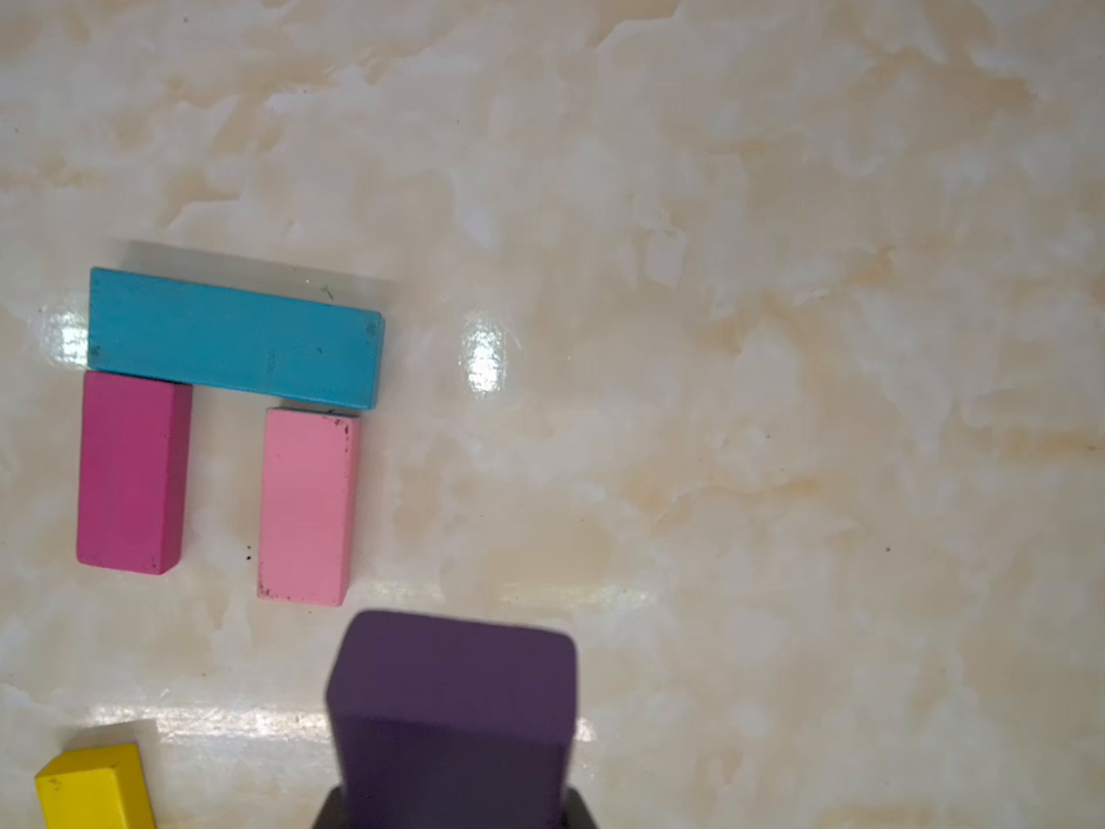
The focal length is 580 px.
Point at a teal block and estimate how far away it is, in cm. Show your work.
Pixel: (166, 329)
Edge pixels: (89, 317), (379, 362)
Span in the image = √((379 - 89)² + (362 - 317)²) = 293 px
True span ≈ 9.1 cm
Distance from the camera = focal length · true span / span in the image = 580 · 9.1 / 293 = 18.0 cm
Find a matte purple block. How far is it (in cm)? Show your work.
Pixel: (484, 820)
Edge pixels: (339, 761), (561, 795)
Span in the image = √((561 - 339)² + (795 - 761)²) = 225 px
True span ≈ 2.6 cm
Distance from the camera = focal length · true span / span in the image = 580 · 2.6 / 225 = 6.7 cm
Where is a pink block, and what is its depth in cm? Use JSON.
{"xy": [137, 412], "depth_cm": 18.6}
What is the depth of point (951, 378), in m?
0.21
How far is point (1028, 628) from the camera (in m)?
0.22
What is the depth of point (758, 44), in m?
0.19
